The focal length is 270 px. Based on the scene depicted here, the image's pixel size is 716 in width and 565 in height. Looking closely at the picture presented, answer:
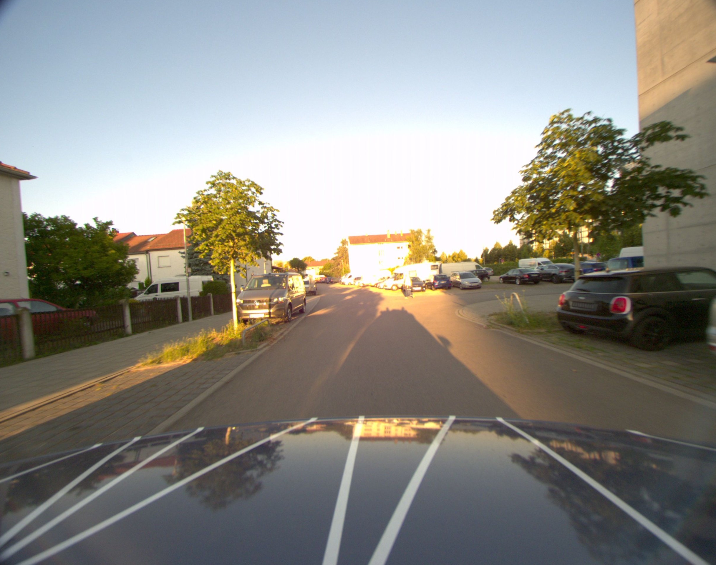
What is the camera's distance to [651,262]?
1002 cm

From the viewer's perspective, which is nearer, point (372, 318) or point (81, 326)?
point (81, 326)

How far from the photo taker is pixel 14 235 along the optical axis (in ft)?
31.2

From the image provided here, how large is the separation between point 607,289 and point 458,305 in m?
9.16

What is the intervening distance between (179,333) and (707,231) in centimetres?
1795

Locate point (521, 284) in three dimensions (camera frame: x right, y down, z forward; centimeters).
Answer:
(1416, 15, 2290)

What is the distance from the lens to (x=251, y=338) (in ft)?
23.4

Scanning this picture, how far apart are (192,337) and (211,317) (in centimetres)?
580

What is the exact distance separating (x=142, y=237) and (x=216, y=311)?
1169 inches

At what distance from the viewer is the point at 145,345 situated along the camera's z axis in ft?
26.2

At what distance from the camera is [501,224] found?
8.22 meters

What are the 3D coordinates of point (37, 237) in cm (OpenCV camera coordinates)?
(-1347, -190, 1149)

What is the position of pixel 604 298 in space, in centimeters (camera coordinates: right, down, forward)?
(482, 31, 516)

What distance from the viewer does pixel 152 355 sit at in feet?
22.0

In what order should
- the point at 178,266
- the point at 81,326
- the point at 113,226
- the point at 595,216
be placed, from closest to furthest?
the point at 595,216
the point at 81,326
the point at 113,226
the point at 178,266

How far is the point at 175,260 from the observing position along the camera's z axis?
31054 mm

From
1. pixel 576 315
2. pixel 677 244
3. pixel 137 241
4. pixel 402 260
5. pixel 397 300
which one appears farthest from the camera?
pixel 402 260

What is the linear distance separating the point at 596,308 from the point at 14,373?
11.9 m

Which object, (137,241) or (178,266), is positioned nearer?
(178,266)

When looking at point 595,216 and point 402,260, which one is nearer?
point 595,216

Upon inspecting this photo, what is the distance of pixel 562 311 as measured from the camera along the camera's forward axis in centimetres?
587

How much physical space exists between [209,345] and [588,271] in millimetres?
28114

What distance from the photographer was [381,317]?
36.9 feet
